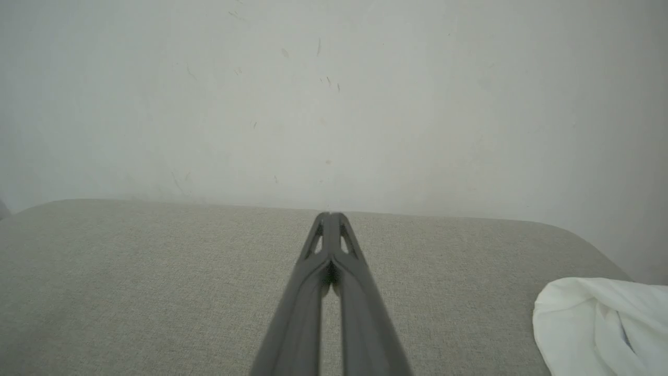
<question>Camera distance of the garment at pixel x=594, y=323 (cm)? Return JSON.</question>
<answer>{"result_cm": 23.2}</answer>
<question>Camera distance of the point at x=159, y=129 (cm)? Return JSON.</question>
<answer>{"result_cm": 59.6}</answer>
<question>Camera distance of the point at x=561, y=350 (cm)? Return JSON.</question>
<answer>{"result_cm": 20.9}</answer>
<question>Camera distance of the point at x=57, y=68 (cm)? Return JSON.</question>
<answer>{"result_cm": 55.4}</answer>
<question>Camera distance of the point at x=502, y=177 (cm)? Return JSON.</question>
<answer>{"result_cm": 53.6}</answer>
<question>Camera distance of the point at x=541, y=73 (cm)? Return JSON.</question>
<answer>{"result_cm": 43.7}</answer>
